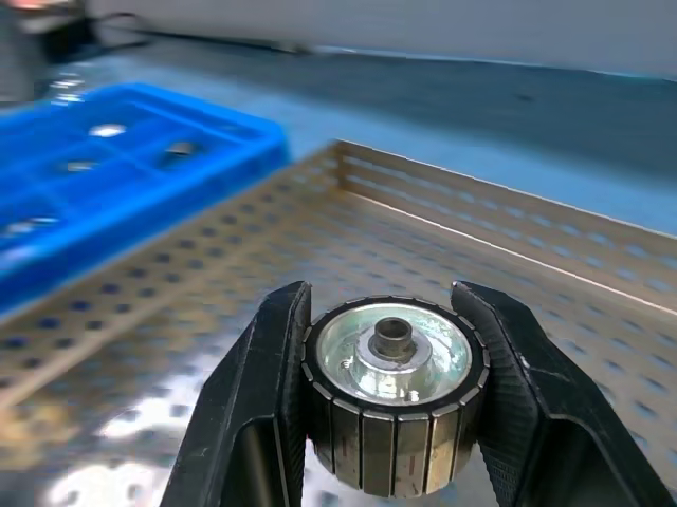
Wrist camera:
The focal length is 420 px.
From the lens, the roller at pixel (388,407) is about 2.6 inches away.
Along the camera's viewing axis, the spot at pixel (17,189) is 11.6 inches out.
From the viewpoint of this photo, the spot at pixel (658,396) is 6.5 inches away.
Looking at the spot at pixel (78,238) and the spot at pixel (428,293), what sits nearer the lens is the spot at pixel (78,238).
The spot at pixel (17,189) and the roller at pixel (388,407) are 13.4 inches apart.
